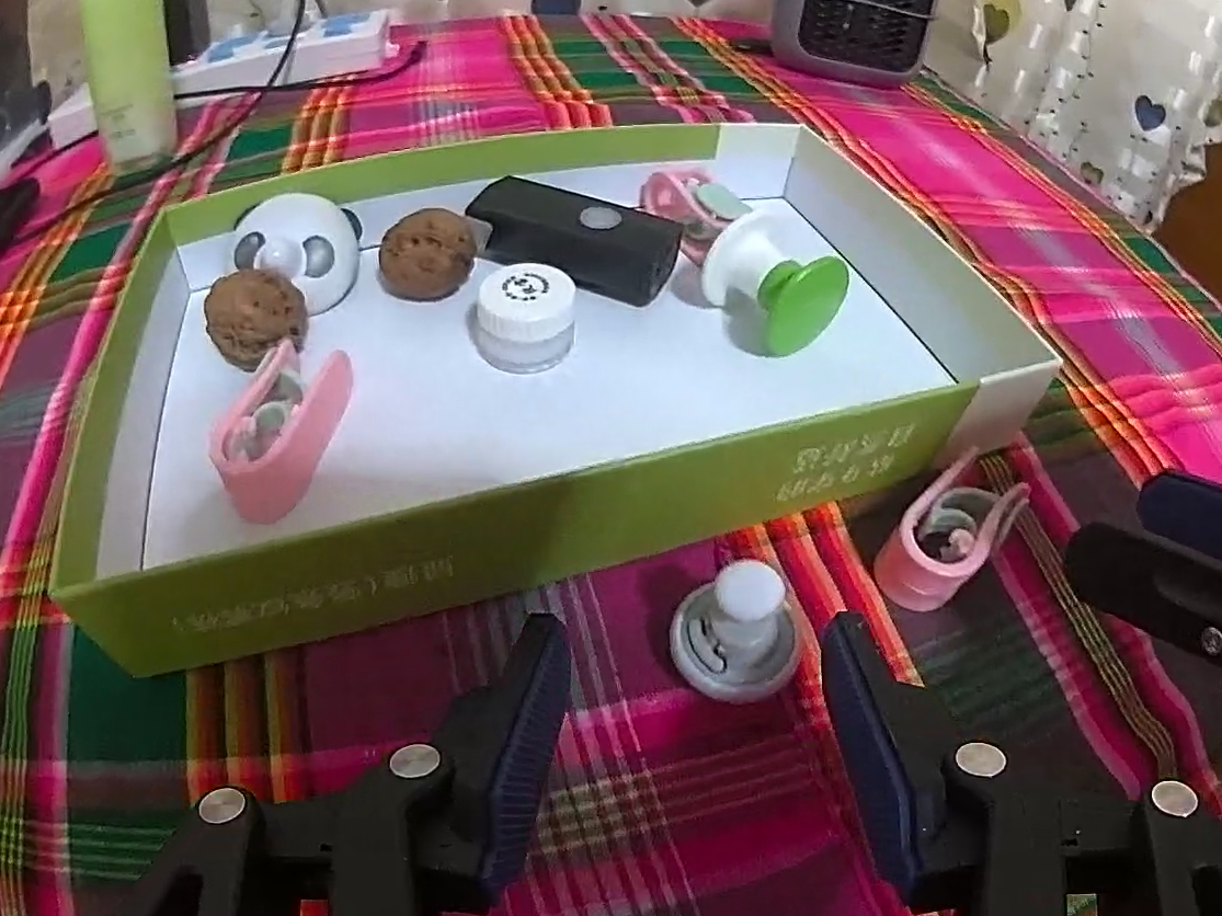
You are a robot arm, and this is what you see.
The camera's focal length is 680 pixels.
Q: If fog creeps into the image from the bottom edge, which of the power strip or the white jar is swallowed first?
A: the white jar
Q: If this picture were rotated 90 degrees clockwise, which of the white jar or the power strip would be further left?
A: the white jar
Q: Does the white jar fail to be nearer the lens than the power strip?
A: no
Q: Suppose a lens blur is added that grows stronger with distance from the camera. Which of the white jar or the power strip would be less blurred?
A: the white jar
